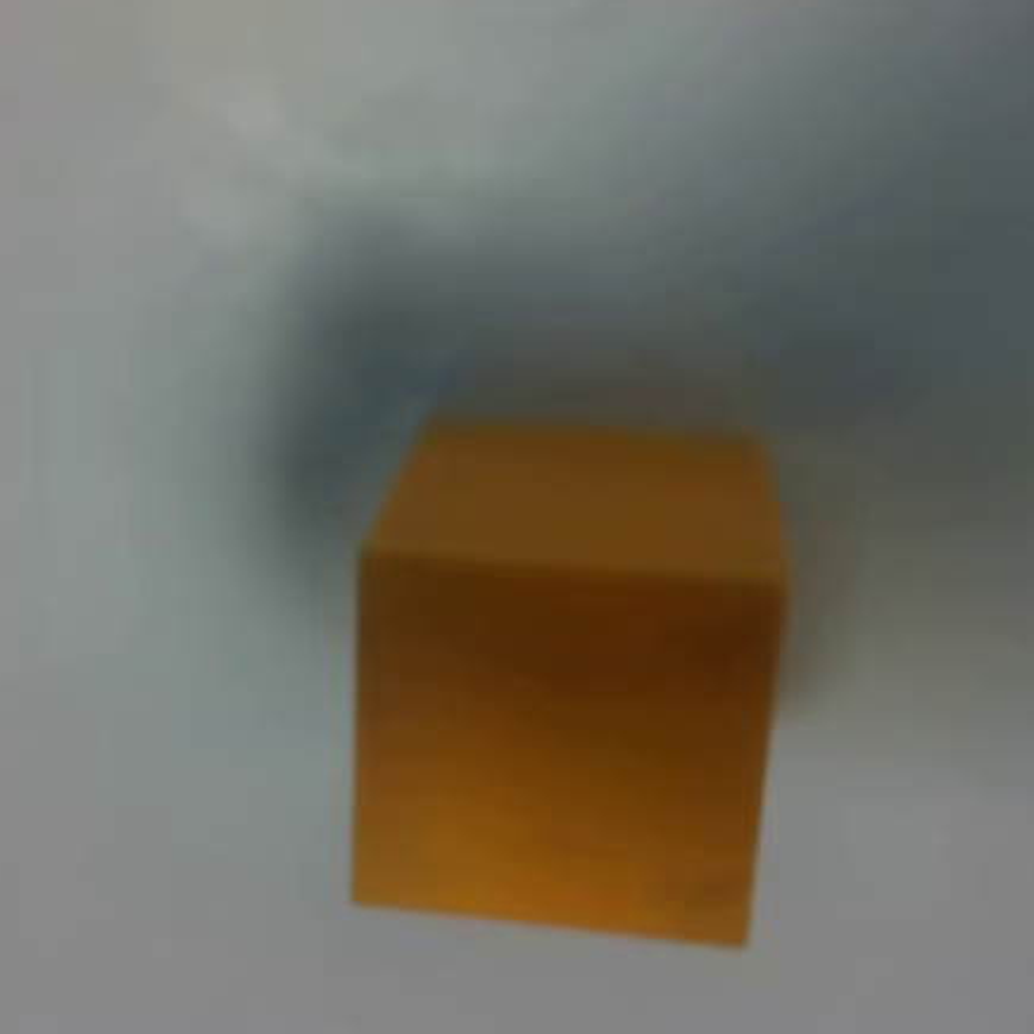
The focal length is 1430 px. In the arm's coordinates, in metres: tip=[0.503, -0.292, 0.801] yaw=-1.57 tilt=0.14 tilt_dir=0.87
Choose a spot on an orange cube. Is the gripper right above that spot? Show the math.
Orange cube: at (571, 681)
Going straight down, the gripper lands at: (539, 728)
Gap right in the image ≈ 0.003 m
Gap up in the image ≈ 0.005 m
Image right, in the arm's axes = (cos(yaw), sin(yaw)) = (cos(-1.57), sin(-1.57)) = (0.001, -1.000)
Image up, in the arm's axes = (-sin(yaw), cos(yaw)) = (1.000, 0.001)
Move = gap right × image right + gap up × image up = 0.003 × (0.001, -1.000) + 0.005 × (1.000, 0.001) = (0.005, -0.003) m
Target = tip + move = (0.503, -0.292) + (0.005, -0.003) = (0.508, -0.295) m
Length of the move = √(0.005² + (-0.003)²) = 0.006 m
Lined up (within 0.02 m)? 0.006 < 0.02, so yes
